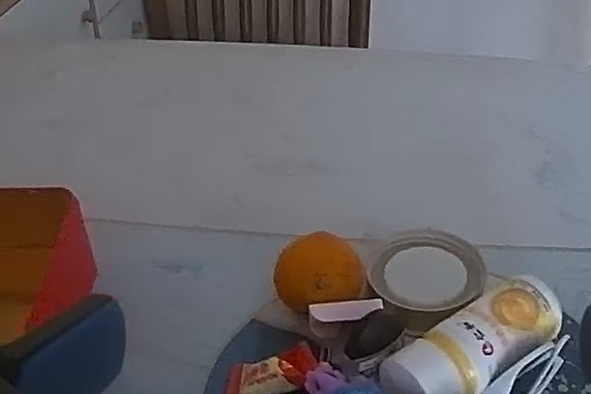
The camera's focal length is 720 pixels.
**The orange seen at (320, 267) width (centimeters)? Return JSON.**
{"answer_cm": 5.3}

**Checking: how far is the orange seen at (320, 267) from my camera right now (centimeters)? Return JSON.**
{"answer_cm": 41.4}

